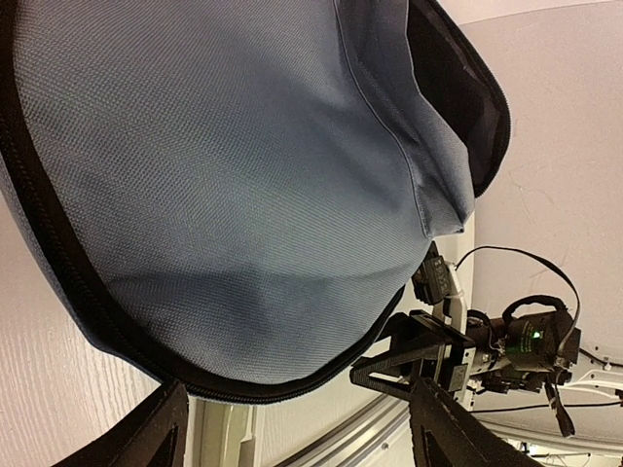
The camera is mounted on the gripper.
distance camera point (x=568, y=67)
approximately 53.3 centimeters

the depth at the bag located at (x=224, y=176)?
approximately 11.5 centimeters

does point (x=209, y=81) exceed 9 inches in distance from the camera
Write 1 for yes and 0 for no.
0

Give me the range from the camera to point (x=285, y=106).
approximately 13.7 centimeters

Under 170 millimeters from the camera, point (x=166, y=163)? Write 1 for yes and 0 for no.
1

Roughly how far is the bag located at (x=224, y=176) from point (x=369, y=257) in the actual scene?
approximately 8.9 centimeters

